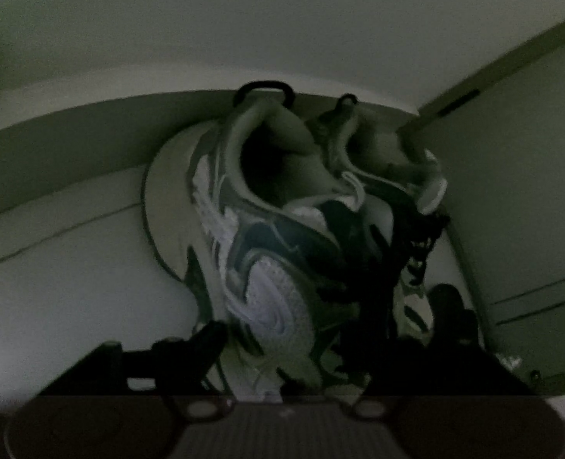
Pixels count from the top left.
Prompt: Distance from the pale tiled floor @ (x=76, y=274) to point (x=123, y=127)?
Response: About 9.9 cm.

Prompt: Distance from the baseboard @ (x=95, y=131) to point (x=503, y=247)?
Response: About 67.7 cm.

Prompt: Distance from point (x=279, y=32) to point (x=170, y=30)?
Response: About 8.1 cm.

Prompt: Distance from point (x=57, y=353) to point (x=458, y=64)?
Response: About 59.6 cm.

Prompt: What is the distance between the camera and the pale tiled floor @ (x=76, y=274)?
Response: The pale tiled floor @ (x=76, y=274) sits about 14.8 cm away.

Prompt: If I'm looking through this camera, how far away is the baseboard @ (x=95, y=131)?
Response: About 14.2 cm from the camera.

